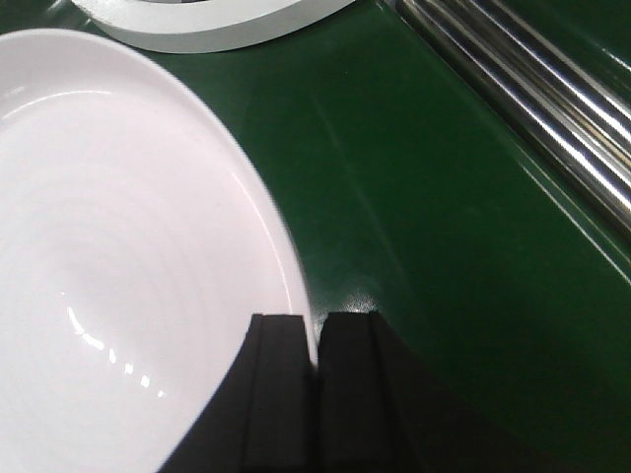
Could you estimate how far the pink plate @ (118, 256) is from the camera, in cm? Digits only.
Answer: 16.8
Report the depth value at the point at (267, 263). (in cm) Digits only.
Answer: 14.1
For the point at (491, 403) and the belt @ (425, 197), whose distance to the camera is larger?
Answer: belt @ (425, 197)
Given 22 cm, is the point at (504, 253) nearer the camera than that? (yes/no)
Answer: No
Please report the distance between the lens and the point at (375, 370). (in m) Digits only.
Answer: 0.090
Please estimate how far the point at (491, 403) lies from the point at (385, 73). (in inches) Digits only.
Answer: 11.3
